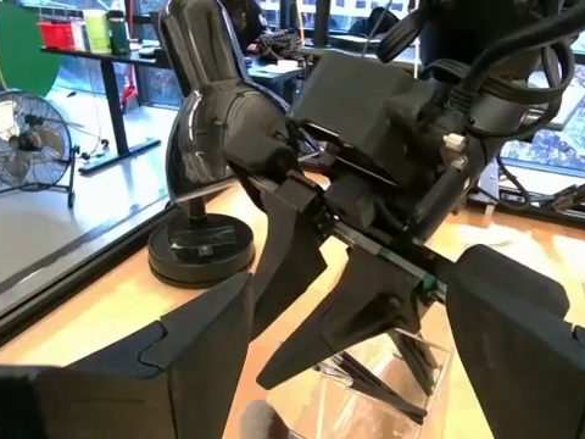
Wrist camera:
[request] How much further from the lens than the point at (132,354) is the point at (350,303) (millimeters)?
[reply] Roughly 121 mm.
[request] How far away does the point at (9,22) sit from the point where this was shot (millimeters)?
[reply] Depth: 3573 mm.
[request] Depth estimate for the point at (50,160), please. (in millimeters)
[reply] Its depth is about 2611 mm.
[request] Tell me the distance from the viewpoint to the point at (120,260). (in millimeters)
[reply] That's 491 mm.
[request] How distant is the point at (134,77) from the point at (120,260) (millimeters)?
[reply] Close to 3831 mm.
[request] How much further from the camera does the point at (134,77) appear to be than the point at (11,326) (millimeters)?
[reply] Depth difference is 3431 mm.
